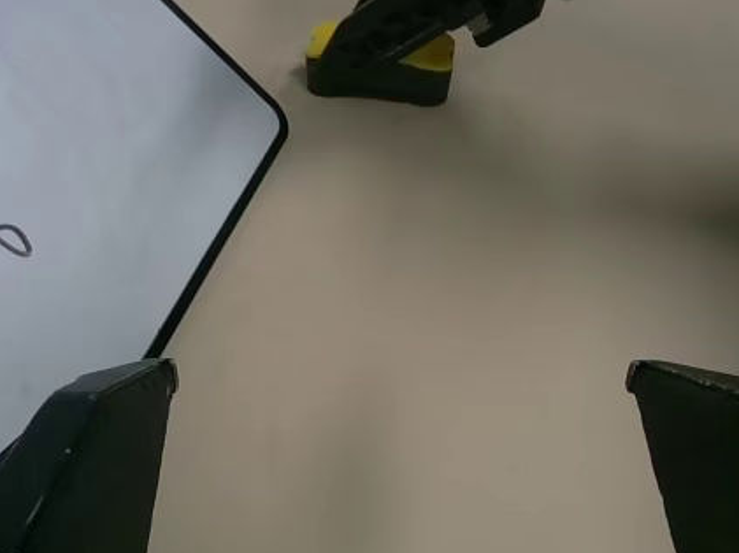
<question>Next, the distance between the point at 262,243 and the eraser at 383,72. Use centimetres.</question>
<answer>11.3 centimetres.</answer>
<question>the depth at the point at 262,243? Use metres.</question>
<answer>0.296 metres.</answer>
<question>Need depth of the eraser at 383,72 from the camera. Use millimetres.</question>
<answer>347 millimetres.</answer>
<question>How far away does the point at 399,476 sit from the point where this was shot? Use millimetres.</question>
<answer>222 millimetres.</answer>
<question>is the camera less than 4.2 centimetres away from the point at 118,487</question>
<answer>Nope.</answer>
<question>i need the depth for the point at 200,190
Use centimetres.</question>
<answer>29.8 centimetres.</answer>
